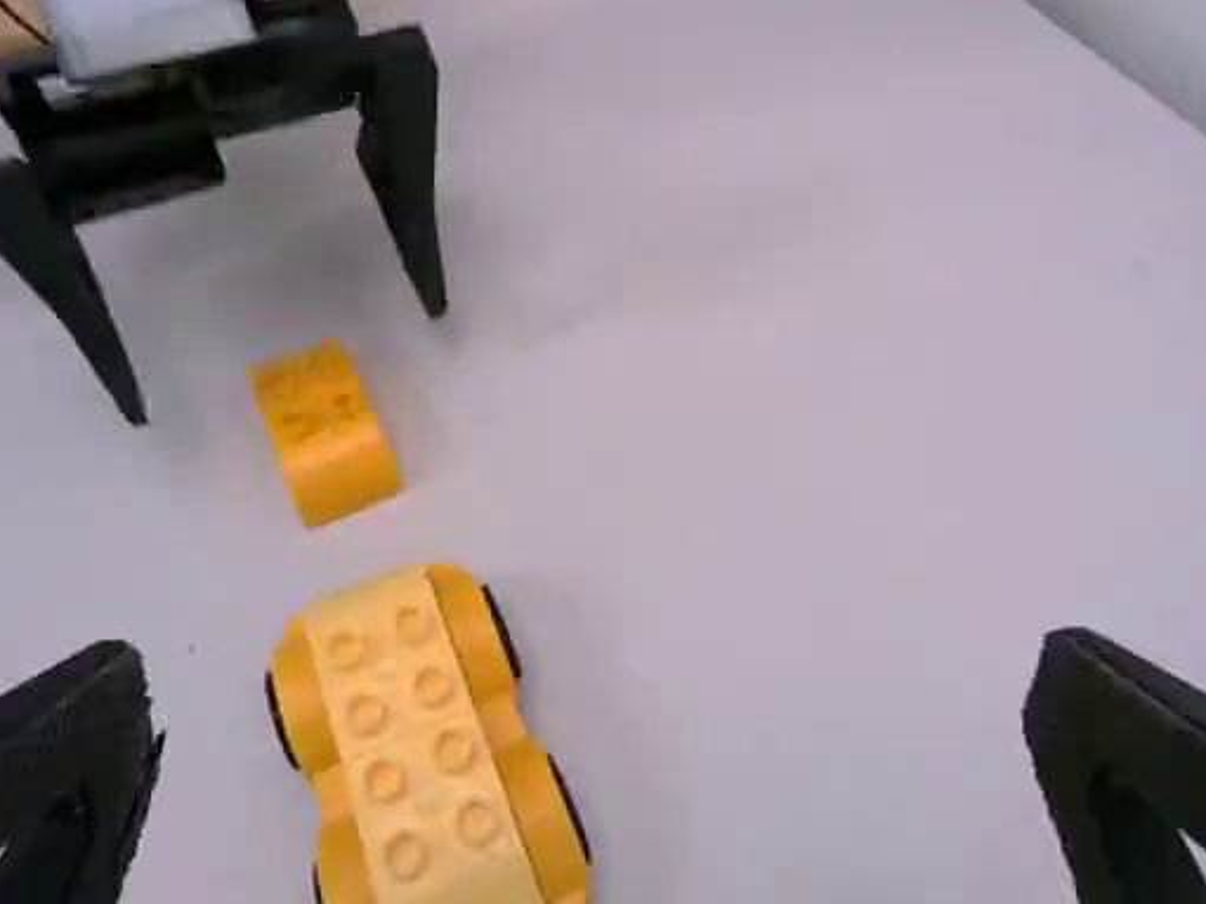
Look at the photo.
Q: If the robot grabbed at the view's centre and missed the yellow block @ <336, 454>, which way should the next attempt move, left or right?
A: Left.
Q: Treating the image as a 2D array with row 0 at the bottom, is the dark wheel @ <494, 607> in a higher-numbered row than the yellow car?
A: Yes.
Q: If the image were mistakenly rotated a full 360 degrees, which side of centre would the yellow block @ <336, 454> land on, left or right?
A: Left.
